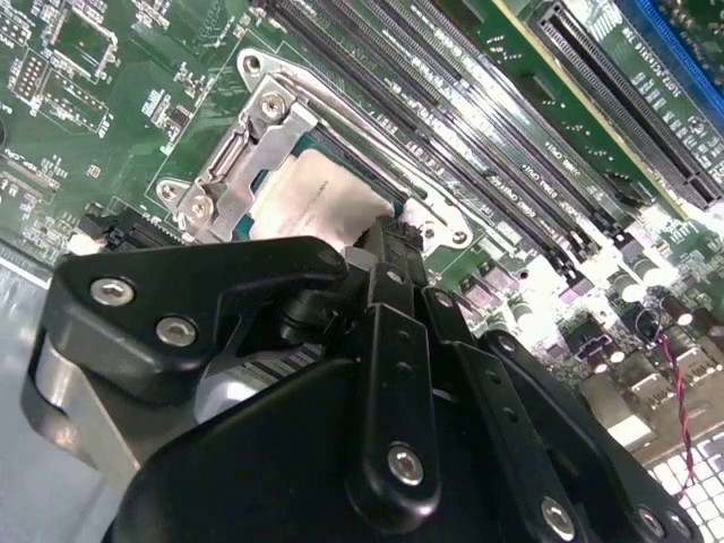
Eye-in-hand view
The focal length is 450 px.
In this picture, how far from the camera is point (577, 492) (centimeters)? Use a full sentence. The range from the camera to point (577, 492) is 8.9 cm.
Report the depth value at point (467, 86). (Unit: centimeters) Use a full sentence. The distance from the camera to point (467, 86) comes out to 14.2 cm.
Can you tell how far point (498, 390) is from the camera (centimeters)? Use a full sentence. Looking through the camera, point (498, 390) is about 8.9 cm away.
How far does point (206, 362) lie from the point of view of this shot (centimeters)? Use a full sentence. From the lens, point (206, 362) is about 7.0 cm away.
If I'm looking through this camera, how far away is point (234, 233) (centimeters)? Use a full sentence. The z-distance from the camera to point (234, 233) is 16.5 cm.
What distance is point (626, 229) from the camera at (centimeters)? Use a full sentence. In this image, the depth of point (626, 229) is roughly 15.8 cm.
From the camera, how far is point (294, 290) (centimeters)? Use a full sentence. From the viewpoint of this photo, point (294, 290) is 10.2 cm away.
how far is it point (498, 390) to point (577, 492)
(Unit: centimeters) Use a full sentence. Measured in 3D, the distance from point (498, 390) to point (577, 492) is 2.6 cm.
